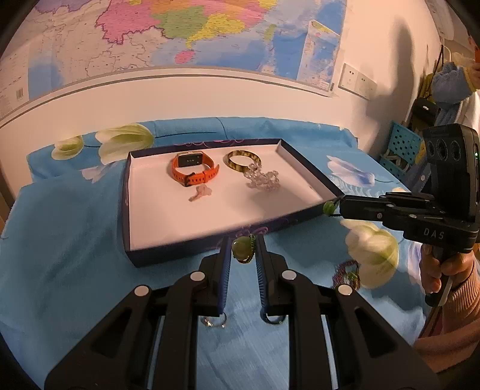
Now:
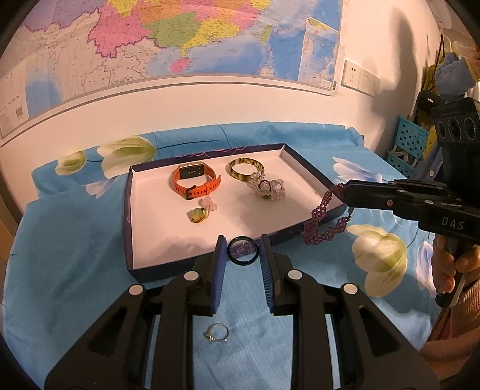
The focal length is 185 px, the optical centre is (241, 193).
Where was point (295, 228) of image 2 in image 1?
[291, 218]
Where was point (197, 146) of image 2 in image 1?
[196, 137]
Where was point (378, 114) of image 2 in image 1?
[372, 118]
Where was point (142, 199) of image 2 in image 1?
[140, 184]
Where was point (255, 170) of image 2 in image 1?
[252, 162]
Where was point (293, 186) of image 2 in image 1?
[288, 178]
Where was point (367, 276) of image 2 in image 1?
[360, 268]
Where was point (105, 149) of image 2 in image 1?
[104, 135]
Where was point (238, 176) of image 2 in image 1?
[236, 167]
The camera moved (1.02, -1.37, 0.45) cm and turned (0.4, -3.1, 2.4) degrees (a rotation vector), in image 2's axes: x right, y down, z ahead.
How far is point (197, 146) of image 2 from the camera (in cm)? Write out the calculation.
Same point in image 1: (196, 137)
Lens distortion: small
Corrected for the turn = (196, 137) rotated by (-0.4, 3.1, -2.4) degrees = (204, 141)
Parallax in x = 204 − 197 = 7 px, too small to triangulate
Estimated depth ≈ 35.8 cm
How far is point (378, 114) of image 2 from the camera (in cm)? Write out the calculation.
Same point in image 1: (372, 118)
Lens distortion: too large to triangulate
Estimated depth ≈ 58.4 cm
